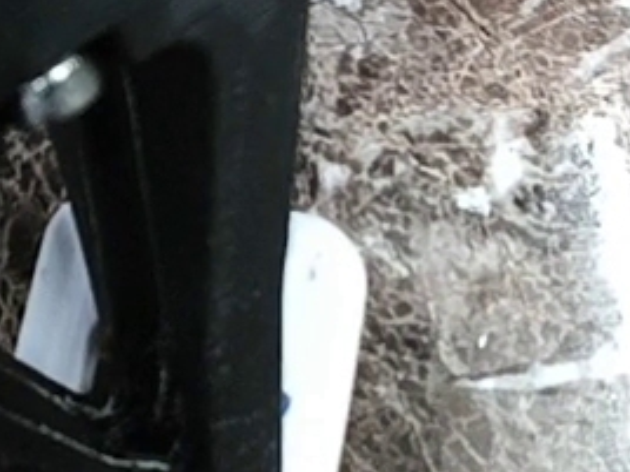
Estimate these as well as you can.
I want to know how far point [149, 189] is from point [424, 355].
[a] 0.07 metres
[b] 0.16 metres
[a] 0.07 metres
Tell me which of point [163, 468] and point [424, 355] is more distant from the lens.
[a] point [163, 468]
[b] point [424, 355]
[b] point [424, 355]
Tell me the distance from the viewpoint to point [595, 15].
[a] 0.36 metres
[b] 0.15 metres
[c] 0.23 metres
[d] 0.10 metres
[b] 0.15 metres
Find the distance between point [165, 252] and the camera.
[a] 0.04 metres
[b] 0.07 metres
[b] 0.07 metres
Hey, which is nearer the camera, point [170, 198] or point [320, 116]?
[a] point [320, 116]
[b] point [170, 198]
[b] point [170, 198]
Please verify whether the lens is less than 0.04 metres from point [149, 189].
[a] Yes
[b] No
[b] No
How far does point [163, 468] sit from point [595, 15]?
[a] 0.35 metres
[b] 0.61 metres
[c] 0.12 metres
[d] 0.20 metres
[c] 0.12 metres
